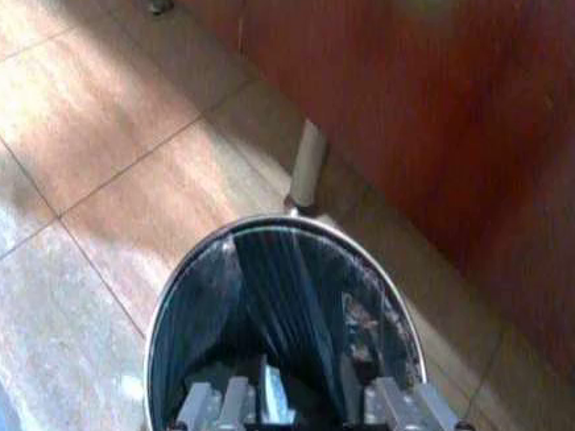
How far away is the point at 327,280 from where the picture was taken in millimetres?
427

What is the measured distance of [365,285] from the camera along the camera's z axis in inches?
15.57

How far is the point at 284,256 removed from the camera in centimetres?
43.5

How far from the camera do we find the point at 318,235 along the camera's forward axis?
0.415m

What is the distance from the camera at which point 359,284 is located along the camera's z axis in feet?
1.316

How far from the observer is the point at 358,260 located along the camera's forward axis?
397 millimetres
